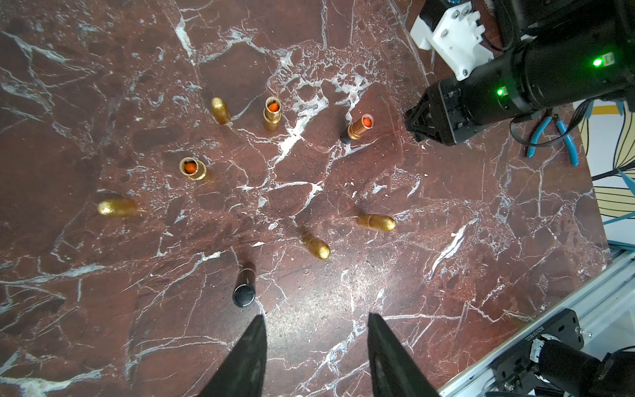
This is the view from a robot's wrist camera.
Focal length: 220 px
Q: Calculate the end-effector-frame translation, excluding approach, that aligns the gripper with the uncapped lipstick.
A: 0.050 metres right, then 0.037 metres up
Q: Robot, how far forward along the gripper's pointing direction is the uncapped lipstick from your fingertips?
A: 0.202 metres
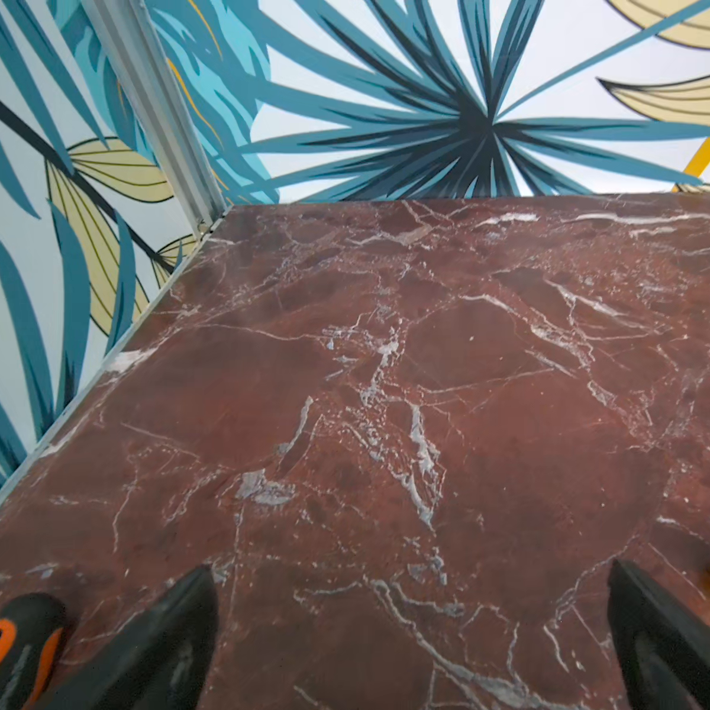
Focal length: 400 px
Q: Calculate the end-effector-frame translation, excluding approach, that aligns the gripper with the orange-handled screwdriver @ <2, 652>.
A: 0.149 metres left, then 0.067 metres down
Q: Robot, how far forward along the gripper's pointing direction is the orange-handled screwdriver @ <2, 652> from your fingertips?
A: 0.020 metres
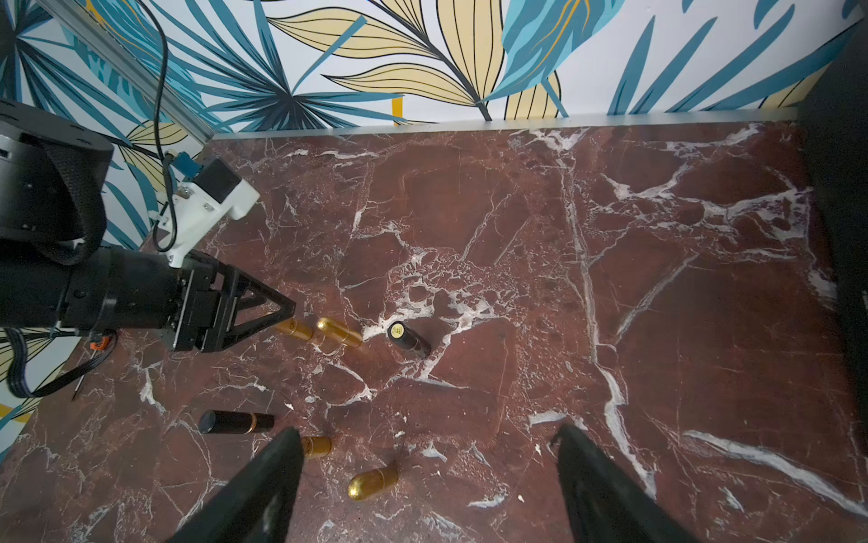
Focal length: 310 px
Q: Robot, how far forward along the gripper's pointing direction is the black lipstick @ <408, 339> from your fingertips?
A: 0.162 metres
